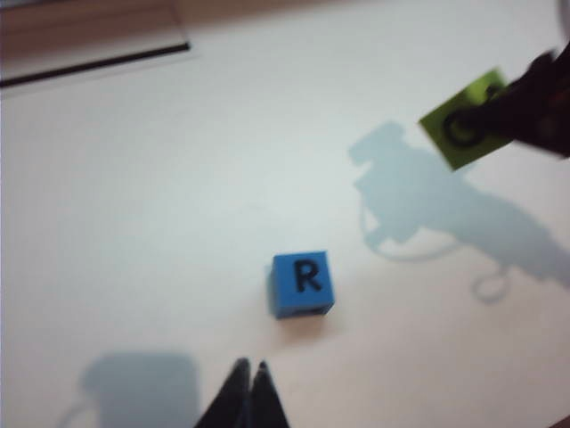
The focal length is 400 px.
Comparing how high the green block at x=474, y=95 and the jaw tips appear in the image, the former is higher.
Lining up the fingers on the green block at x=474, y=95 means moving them 14.0cm to the right and 1.1cm up.
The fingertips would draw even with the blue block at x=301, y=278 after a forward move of 23.1cm.
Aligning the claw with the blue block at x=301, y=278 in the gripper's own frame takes 1.5cm to the right and 15.1cm down.
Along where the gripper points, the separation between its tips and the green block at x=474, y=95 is 23.9cm.
